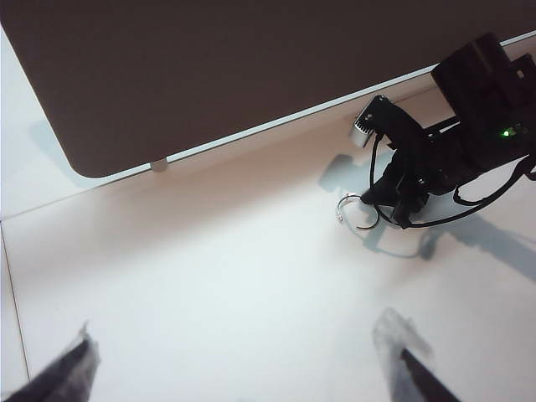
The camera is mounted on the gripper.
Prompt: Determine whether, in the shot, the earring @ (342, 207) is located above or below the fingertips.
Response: The earring @ (342, 207) appears above the fingertips in the shot.

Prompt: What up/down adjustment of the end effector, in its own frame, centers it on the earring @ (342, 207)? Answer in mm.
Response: It's 168 millimeters down.

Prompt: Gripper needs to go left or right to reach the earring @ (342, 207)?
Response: Right!

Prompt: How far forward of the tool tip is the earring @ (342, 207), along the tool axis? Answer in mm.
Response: Roughly 369 millimeters ahead of the tips.

